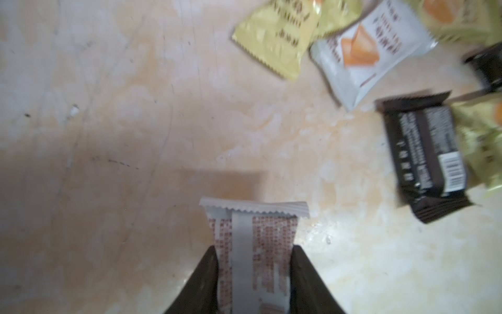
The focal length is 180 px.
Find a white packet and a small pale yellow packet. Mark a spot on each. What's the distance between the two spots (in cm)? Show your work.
White packet: at (356, 56), depth ~ 12.6 cm
Small pale yellow packet: at (274, 34), depth ~ 12.1 cm
Gap in the image plane ~ 6.0 cm
Depth gap = 12.6 - 12.1 = 0.5 cm
Total distance = sqrt(gap in the image plane**2 + depth gap**2) = sqrt(6.0**2 + 0.5**2) = 6.0 cm
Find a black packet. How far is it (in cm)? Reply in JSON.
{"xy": [431, 171], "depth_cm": 13.1}
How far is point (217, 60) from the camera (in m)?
0.14
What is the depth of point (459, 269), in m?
0.14
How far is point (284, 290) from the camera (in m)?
0.08
